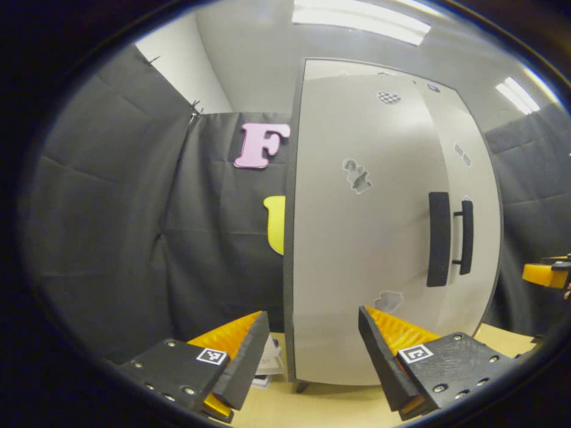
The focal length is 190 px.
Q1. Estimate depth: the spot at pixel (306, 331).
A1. roughly 15.7 centimeters

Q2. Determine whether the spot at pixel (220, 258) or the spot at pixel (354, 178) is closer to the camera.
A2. the spot at pixel (354, 178)

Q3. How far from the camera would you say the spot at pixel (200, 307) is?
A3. roughly 43.4 centimeters

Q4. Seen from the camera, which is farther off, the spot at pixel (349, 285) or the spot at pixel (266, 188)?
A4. the spot at pixel (266, 188)

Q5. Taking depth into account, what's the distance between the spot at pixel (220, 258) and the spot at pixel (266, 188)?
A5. roughly 25.4 centimeters

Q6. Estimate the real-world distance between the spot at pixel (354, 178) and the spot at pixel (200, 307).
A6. roughly 52.7 centimeters

